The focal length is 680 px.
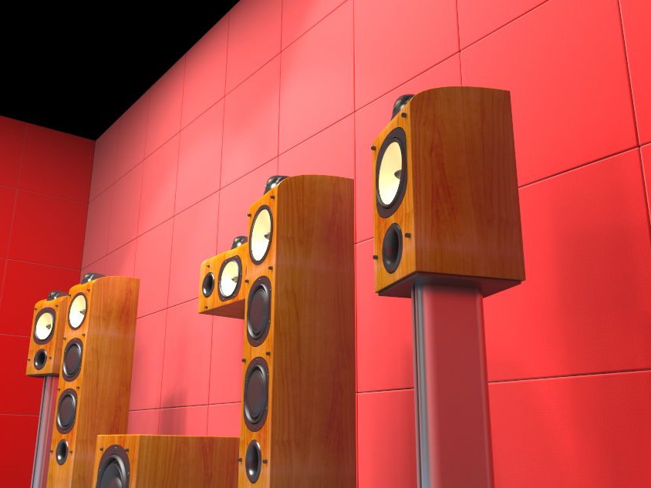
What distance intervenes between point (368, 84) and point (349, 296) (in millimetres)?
977

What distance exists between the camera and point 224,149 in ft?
10.8

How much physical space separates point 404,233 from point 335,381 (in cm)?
55

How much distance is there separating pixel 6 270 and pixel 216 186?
2.02 metres

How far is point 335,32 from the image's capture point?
8.80 feet

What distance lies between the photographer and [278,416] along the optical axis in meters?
1.61

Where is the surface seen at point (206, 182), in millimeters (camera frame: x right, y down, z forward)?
(-594, -307, 3384)

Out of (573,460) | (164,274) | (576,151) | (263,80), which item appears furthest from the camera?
(164,274)

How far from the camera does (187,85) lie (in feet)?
12.5

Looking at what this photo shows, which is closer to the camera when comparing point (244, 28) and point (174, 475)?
point (174, 475)

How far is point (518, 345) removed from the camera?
1749mm

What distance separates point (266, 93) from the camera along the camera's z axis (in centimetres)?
305

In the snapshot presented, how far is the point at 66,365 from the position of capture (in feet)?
9.35

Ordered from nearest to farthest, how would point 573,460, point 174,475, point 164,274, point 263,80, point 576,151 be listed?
point 573,460 → point 576,151 → point 174,475 → point 263,80 → point 164,274

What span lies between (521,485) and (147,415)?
7.41 feet

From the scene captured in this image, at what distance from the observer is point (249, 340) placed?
70.7 inches

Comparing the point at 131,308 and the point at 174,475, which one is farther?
the point at 131,308

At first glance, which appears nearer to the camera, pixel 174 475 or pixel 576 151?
pixel 576 151

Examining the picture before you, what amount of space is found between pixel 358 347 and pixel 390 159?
3.11 feet

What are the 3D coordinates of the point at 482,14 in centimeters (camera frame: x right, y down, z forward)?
(47, -69, 206)

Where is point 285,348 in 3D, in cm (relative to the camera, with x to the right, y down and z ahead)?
(-10, 26, 166)

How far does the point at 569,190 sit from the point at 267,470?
99 centimetres

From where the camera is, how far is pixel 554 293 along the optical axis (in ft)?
5.56
